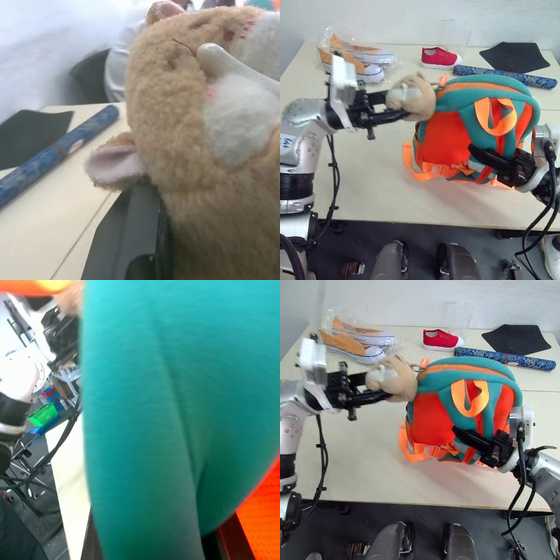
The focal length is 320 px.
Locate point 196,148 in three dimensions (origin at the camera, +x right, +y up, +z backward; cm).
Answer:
(1.2, -0.2, -6.8)

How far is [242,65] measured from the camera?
8.0 cm

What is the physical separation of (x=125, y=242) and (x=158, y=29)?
60 millimetres

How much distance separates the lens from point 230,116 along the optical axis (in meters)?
0.069

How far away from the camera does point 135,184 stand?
0.245 ft

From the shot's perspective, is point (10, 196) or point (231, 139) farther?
point (10, 196)

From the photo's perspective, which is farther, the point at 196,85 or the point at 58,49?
the point at 58,49

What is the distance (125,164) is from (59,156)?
55.2cm

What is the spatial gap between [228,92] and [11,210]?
19.76 inches

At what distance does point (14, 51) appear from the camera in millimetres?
832

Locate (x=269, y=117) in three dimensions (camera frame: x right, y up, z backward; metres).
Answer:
(0.028, 0.005, -0.068)

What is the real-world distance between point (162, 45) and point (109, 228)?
0.051 m

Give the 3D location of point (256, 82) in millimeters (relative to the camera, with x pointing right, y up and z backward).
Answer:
(29, 14, -77)

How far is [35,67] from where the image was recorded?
35.09 inches

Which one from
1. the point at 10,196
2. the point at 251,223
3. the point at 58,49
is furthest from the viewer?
the point at 58,49

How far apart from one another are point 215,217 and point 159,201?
12 millimetres

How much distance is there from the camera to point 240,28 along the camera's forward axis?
8.5 cm

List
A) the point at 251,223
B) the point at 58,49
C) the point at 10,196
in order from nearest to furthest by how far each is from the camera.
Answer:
1. the point at 251,223
2. the point at 10,196
3. the point at 58,49

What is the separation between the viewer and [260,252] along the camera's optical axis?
0.207ft

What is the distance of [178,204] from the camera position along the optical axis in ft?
0.222

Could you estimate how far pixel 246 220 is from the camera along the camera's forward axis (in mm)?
63

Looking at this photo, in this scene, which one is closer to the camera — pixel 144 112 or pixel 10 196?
pixel 144 112
